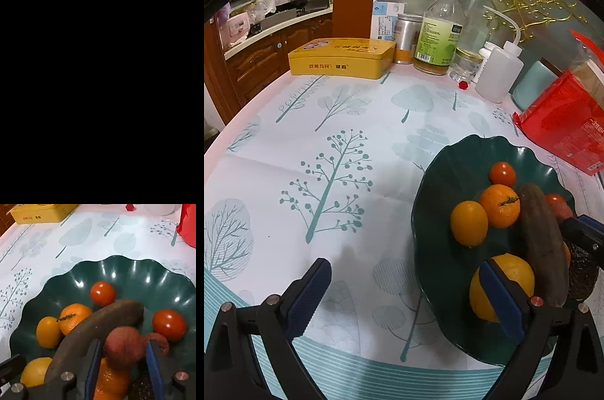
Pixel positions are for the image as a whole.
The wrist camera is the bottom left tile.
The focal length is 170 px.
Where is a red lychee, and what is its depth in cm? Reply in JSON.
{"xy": [122, 350], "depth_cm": 11.3}
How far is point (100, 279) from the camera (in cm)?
21.0
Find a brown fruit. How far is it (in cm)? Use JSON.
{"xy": [91, 331], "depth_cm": 13.4}
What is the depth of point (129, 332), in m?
0.120
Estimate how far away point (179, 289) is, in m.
0.182
